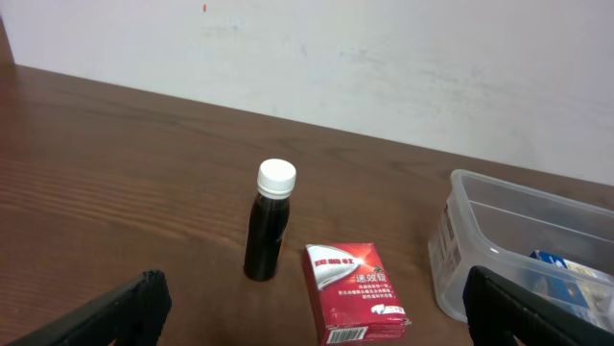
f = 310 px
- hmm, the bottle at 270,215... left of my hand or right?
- Left.
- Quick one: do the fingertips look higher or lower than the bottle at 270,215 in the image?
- Lower.
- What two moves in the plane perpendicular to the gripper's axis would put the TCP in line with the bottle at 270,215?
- Left by 1.2 in, then down by 2.7 in.
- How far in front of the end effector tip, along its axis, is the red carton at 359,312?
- 3.9 in.
